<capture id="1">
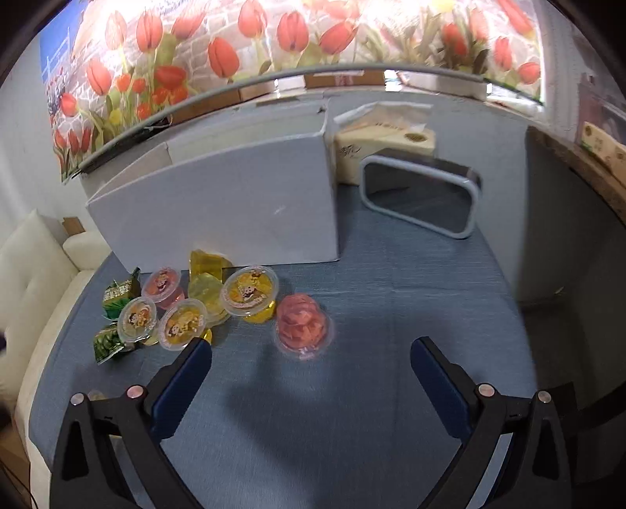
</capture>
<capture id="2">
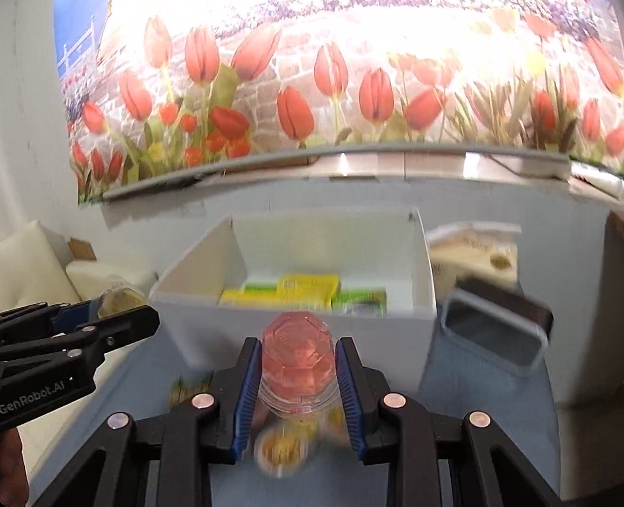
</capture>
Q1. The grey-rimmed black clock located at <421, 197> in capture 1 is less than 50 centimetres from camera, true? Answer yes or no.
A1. Yes

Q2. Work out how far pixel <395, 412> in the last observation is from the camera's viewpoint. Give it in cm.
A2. 6.5 centimetres

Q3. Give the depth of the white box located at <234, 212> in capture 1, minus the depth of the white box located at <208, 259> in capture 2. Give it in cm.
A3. -20.1 centimetres

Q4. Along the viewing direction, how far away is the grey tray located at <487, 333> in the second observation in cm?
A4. 27.1 centimetres

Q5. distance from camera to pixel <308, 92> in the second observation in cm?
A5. 44.2 centimetres

